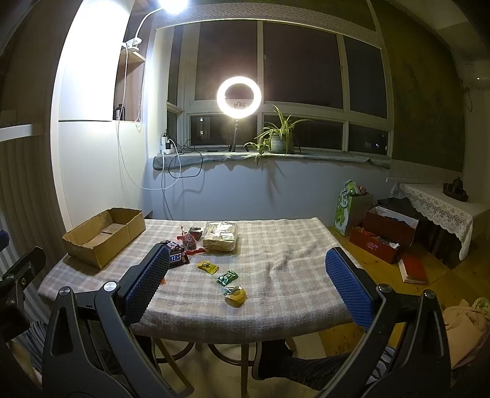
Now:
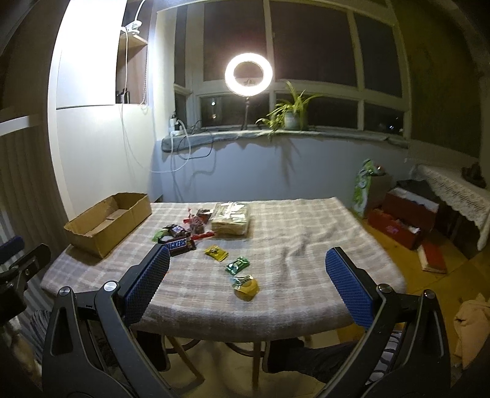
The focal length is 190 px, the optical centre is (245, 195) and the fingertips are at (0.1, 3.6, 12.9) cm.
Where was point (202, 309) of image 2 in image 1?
[198, 314]
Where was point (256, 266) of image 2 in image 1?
[243, 279]
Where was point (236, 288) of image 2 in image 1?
[227, 296]
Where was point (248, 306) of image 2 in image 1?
[237, 312]
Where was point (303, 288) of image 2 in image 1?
[285, 297]
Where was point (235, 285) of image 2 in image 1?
[226, 294]
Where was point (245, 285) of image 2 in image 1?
[235, 294]
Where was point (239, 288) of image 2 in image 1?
[229, 296]
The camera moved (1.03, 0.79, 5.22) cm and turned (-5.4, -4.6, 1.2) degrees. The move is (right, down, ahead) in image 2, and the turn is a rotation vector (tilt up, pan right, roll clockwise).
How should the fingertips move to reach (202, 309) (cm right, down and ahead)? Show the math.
Same point in image 1: (198, 314)
Lens distortion: too large to triangulate
Depth ≈ 24.6 cm
Right of the camera ≈ -6.5 cm
Down from the camera ≈ 17.4 cm
From the fingertips = (right, down, depth) - fingertips = (-6.5, 17.4, 24.6) - (0.1, 3.6, 12.9) = (-6.6, 13.8, 11.7) cm
Is that point where the fingertips would close? no
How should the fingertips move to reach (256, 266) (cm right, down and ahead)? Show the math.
Same point in image 1: (243, 279)
Lens distortion: small
Corrected for the turn = (243, 279) rotated by (5.4, 4.6, -1.2) degrees = (260, 258)
Shift in y = 258 - 266 = -8 px, too small to triangulate
Depth ≈ 33.6 cm
Right of the camera ≈ 2.1 cm
Down from the camera ≈ 13.3 cm
From the fingertips = (right, down, depth) - fingertips = (2.1, 13.3, 33.6) - (0.1, 3.6, 12.9) = (2.0, 9.7, 20.7) cm
Is that point where the fingertips would close? no
